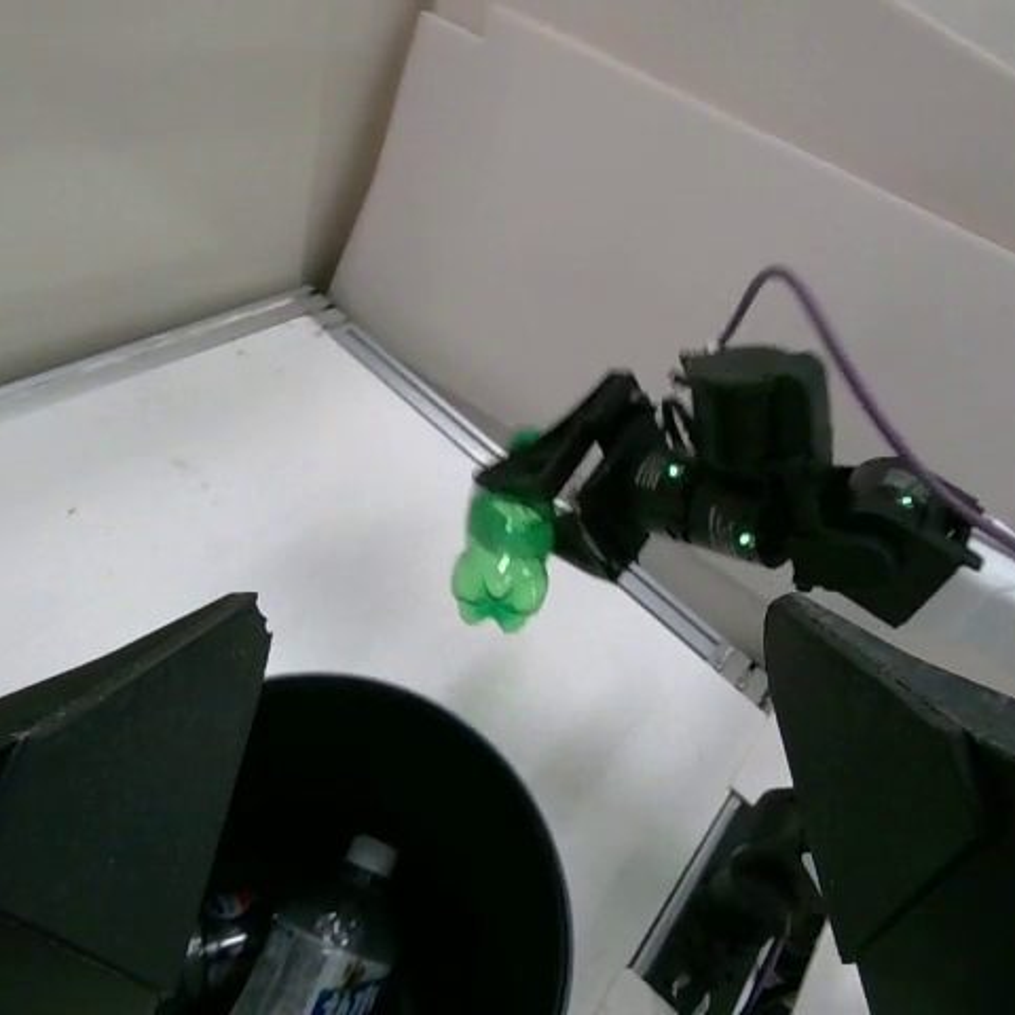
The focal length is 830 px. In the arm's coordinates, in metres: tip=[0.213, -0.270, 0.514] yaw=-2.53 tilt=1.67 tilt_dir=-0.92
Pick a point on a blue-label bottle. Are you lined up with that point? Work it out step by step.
Blue-label bottle: pixel (318, 963)
Where the gripper would land if lowered vertically: below the image
Gap right in the image ≈ 0.029 m
Gap up in the image ≈ 0.052 m
Image right, in the arm's axes = (cos(yaw), sin(yaw)) = (cos(-2.53), sin(-2.53)) = (-0.819, -0.574)
Image up, in the arm's axes = (-sin(yaw), cos(yaw)) = (0.574, -0.819)
Move = gap right × image right + gap up × image up = 0.029 × (-0.819, -0.574) + 0.052 × (0.574, -0.819) = (0.006, -0.059) m
Goal = tip + move = (0.213, -0.270) + (0.006, -0.059) = (0.219, -0.329) m
Length of the move = √(0.006² + (-0.059)²) = 0.059 m
Lined up (within 0.02 m)? 0.059 ≥ 0.02, so no
